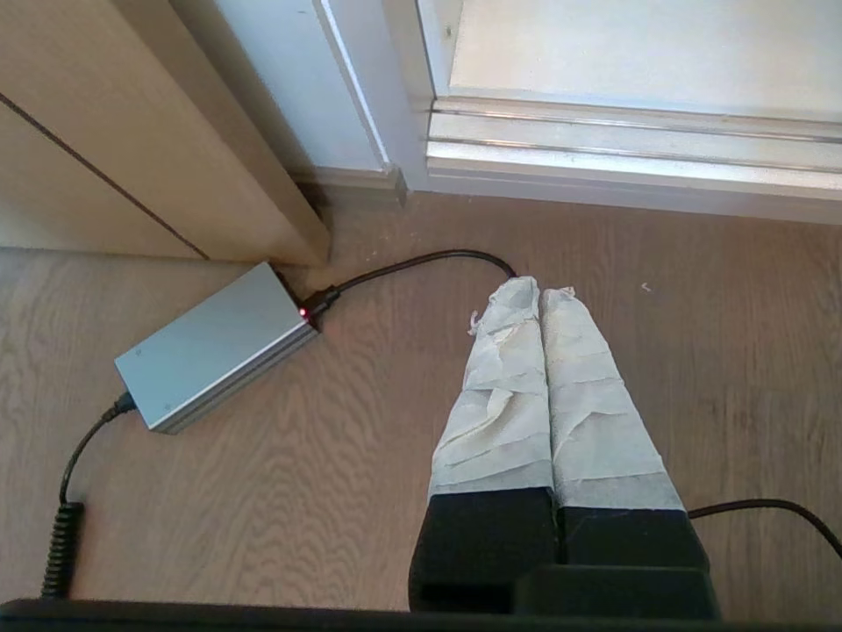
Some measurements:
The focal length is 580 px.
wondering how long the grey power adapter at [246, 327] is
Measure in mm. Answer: The true length of the grey power adapter at [246, 327], not its pixel size, is 212 mm.
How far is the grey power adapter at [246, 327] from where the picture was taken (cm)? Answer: The grey power adapter at [246, 327] is at a depth of 67.3 cm.
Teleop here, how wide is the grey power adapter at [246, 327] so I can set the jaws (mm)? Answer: The physical width of the grey power adapter at [246, 327] comes out to 109 mm.
